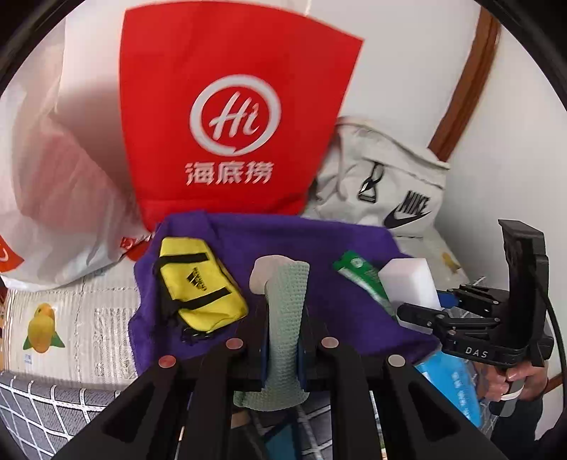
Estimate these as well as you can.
distance from camera to the point at (284,294)	86 millimeters
the point at (304,198) or the point at (196,235) farther away	the point at (304,198)
lens-to-point at (213,303) distance	189 millimeters
depth at the point at (164,263)	184 millimeters
larger camera distance the point at (391,363) or the point at (311,240)	the point at (311,240)
direct distance the point at (311,240)–the point at (164,263)	194 millimeters
